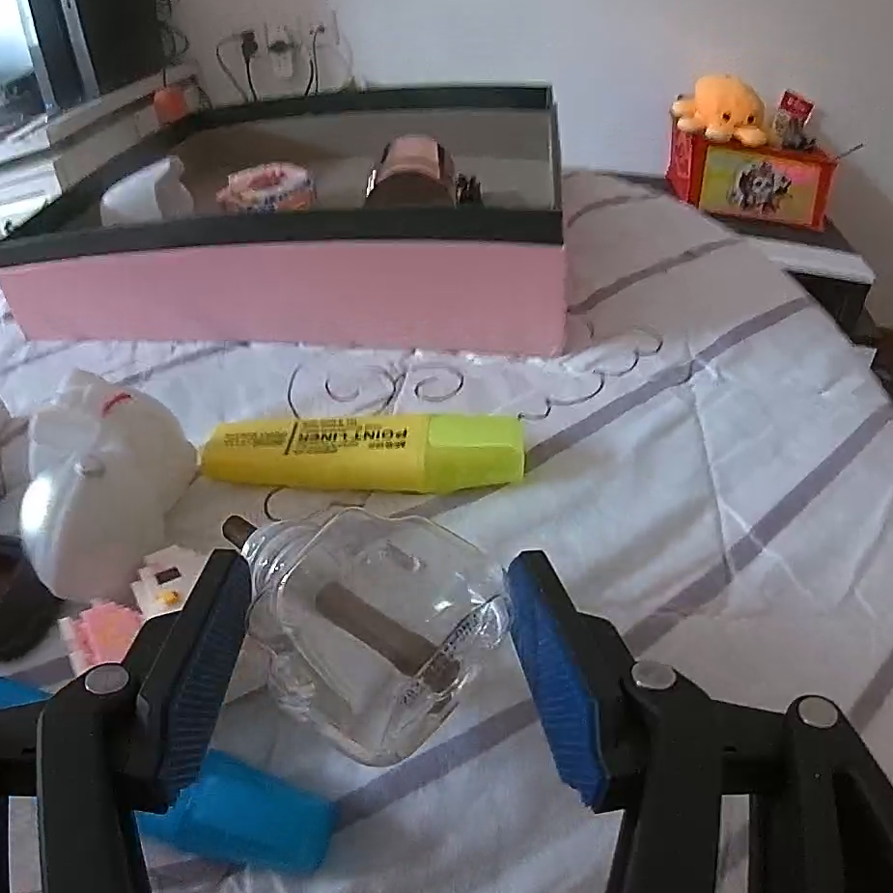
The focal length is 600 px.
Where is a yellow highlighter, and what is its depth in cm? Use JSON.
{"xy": [426, 453], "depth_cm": 17.2}
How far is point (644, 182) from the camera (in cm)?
111.0
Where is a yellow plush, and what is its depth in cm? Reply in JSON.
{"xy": [726, 108], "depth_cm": 84.2}
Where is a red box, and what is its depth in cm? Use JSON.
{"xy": [726, 179], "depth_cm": 92.0}
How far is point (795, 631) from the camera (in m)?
0.119
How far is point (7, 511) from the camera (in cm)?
19.2
